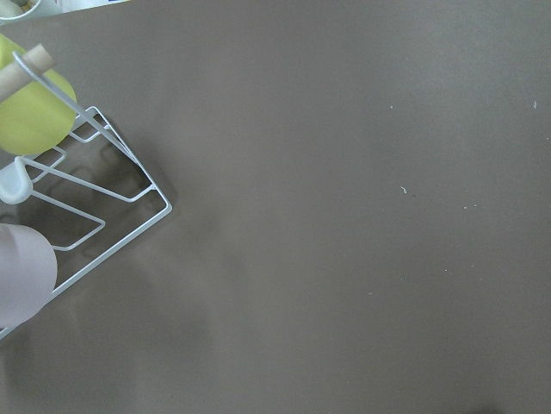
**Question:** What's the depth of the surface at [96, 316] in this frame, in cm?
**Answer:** Depth: 36.8 centimetres.

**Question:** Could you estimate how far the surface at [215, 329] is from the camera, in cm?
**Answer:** Roughly 36.5 centimetres.

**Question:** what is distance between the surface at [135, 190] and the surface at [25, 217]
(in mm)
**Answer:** I'd say 109 millimetres.

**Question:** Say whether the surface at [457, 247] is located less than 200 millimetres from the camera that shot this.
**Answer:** No

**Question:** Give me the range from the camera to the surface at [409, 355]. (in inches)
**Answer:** About 14.1 inches.

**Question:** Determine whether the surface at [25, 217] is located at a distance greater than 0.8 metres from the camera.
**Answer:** No

